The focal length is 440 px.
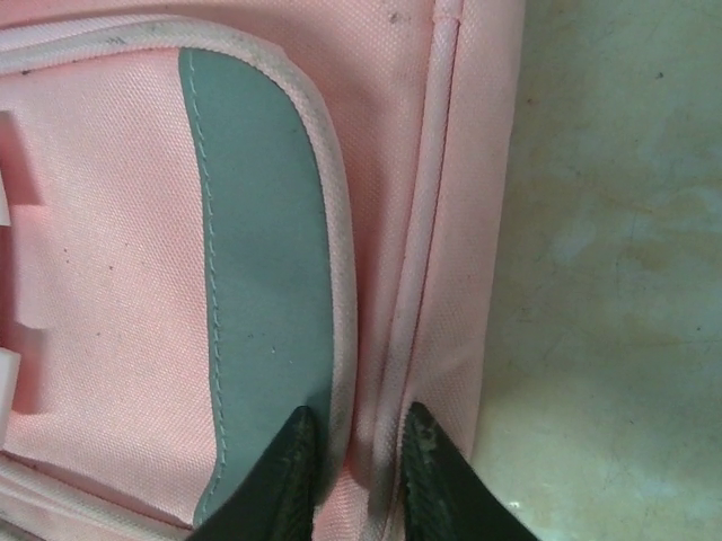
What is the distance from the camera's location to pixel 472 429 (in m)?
0.106

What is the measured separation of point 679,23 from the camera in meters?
0.094

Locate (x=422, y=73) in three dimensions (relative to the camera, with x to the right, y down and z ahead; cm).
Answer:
(1.3, -4.3, 9.5)

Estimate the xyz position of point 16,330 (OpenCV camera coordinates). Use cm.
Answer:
(-12.4, 2.2, 15.5)

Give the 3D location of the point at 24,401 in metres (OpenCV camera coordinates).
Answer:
(-0.123, 0.048, 0.158)

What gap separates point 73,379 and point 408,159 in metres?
0.136

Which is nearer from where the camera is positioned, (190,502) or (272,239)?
(272,239)

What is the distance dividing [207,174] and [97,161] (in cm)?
4.4

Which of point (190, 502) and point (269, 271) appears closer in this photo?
point (269, 271)

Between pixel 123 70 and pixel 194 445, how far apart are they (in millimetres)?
110

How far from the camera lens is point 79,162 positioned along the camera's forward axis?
0.435 feet

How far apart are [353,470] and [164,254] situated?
0.080m

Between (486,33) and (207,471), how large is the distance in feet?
0.454

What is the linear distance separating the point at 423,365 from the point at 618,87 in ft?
0.250

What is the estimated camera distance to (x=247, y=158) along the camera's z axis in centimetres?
10.8

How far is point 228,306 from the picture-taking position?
0.377 ft

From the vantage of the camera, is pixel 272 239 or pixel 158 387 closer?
pixel 272 239

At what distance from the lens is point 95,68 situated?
0.401ft

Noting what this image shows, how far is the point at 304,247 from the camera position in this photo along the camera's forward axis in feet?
0.342

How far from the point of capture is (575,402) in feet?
0.341

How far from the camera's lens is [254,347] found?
0.113 m
